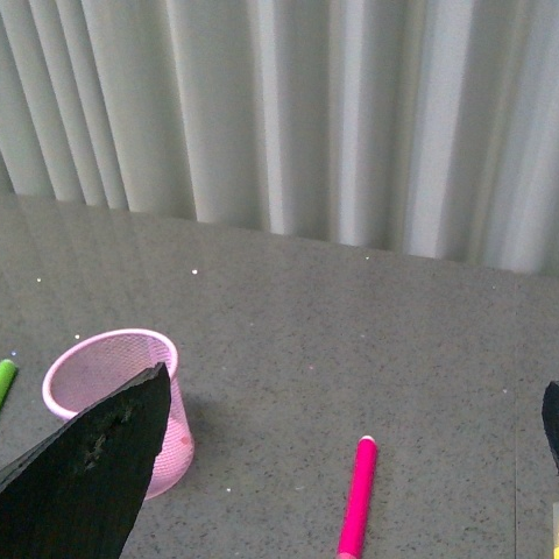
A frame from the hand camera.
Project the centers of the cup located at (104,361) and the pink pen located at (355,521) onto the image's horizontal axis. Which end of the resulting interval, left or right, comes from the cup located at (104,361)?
Left.
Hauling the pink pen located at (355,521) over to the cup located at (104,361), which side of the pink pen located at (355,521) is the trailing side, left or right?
Right.
